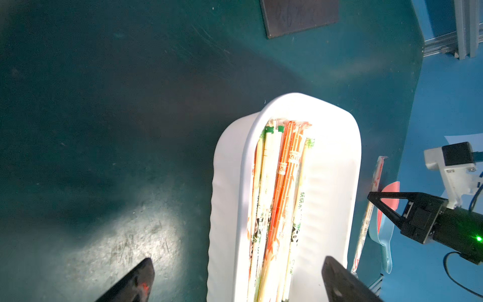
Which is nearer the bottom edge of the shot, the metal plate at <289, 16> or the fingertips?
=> The fingertips
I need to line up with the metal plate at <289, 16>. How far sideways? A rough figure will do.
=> 53 mm right
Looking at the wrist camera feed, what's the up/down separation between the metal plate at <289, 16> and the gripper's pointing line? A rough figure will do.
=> 132 mm up
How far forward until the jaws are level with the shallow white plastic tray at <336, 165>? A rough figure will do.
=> 106 mm
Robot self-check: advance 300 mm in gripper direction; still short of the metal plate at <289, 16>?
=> No
